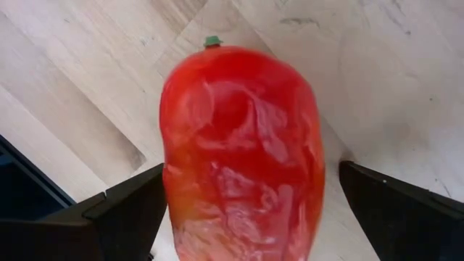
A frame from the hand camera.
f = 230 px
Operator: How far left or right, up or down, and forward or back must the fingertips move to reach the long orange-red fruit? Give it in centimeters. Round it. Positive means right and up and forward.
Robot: [-1, 3, -3]
